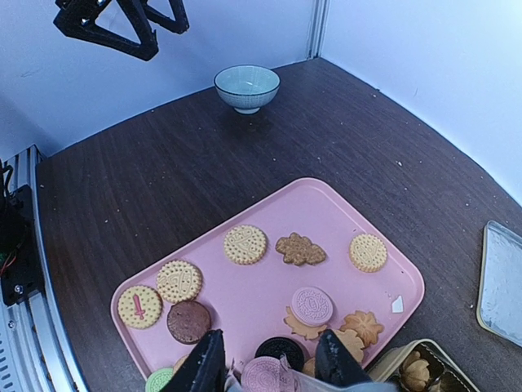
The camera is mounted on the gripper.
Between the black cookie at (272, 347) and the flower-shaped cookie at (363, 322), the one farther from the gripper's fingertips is the flower-shaped cookie.
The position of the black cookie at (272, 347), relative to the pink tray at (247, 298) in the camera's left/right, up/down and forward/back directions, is 25 millimetres to the right, 36 millimetres down and 40 millimetres back.
